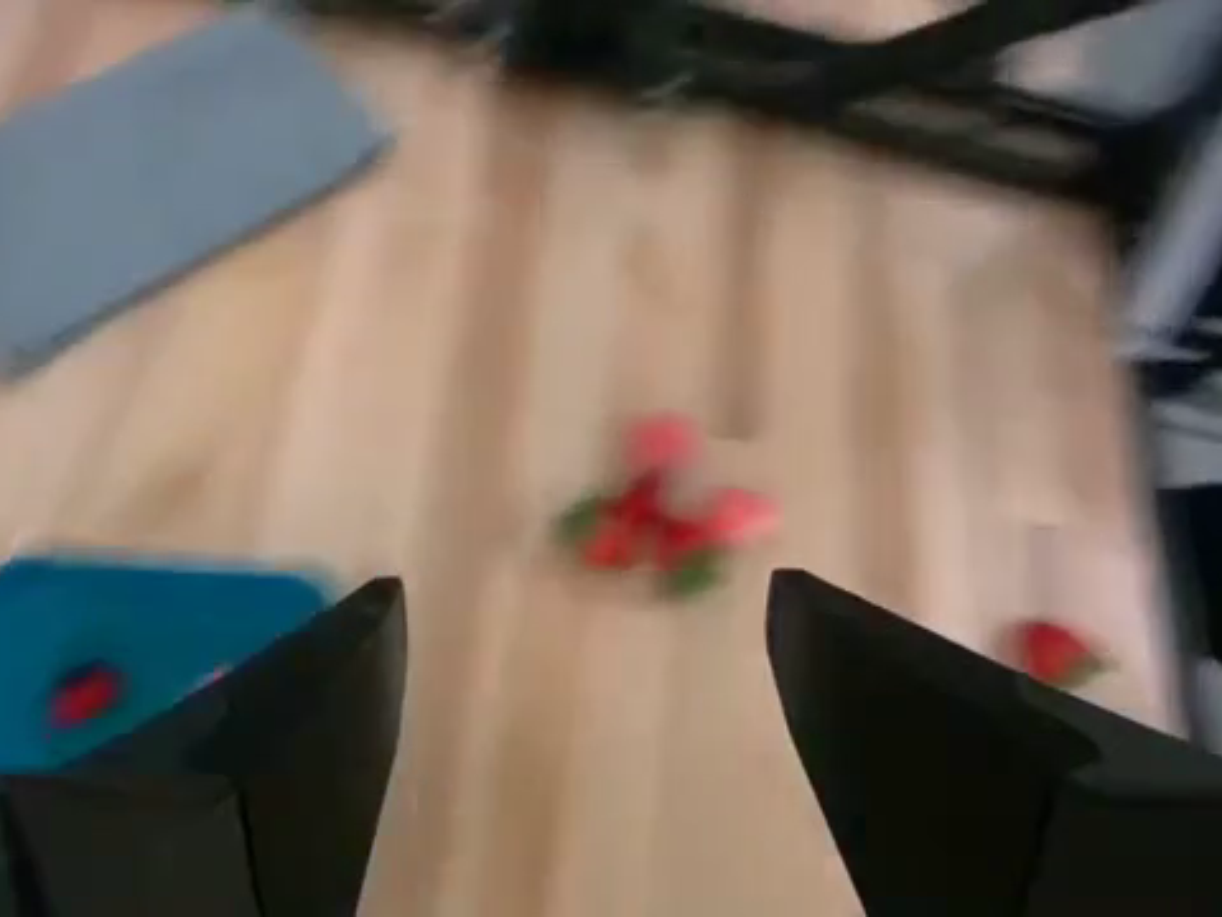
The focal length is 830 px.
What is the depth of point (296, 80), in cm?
44.0
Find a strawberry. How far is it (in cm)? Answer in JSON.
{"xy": [1062, 663], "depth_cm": 41.7}
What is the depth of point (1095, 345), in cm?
49.6
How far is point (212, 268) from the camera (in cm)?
40.7
